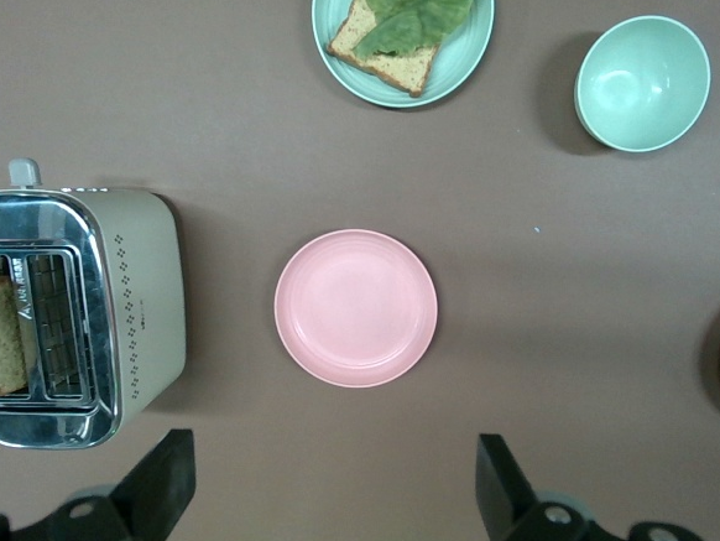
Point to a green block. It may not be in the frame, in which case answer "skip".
skip
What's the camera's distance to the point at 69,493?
671 millimetres
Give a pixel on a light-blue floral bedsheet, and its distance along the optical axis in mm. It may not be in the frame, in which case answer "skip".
skip
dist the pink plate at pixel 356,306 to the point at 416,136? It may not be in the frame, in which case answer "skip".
218 millimetres
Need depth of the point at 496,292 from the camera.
589 millimetres
